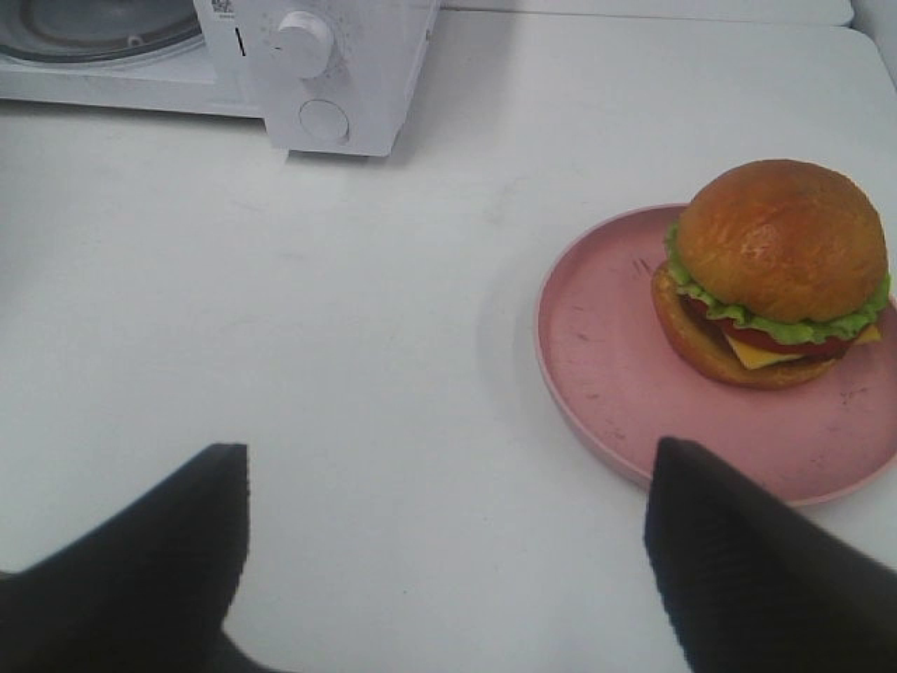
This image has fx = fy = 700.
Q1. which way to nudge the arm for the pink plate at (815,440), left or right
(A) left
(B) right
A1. (B) right

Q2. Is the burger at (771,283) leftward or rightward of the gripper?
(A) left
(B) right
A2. (B) right

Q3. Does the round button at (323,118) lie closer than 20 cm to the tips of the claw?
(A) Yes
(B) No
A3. (B) No

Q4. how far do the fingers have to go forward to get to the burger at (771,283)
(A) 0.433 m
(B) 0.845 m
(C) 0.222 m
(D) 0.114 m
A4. (C) 0.222 m

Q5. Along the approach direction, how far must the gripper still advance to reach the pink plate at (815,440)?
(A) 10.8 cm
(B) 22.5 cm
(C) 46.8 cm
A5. (B) 22.5 cm

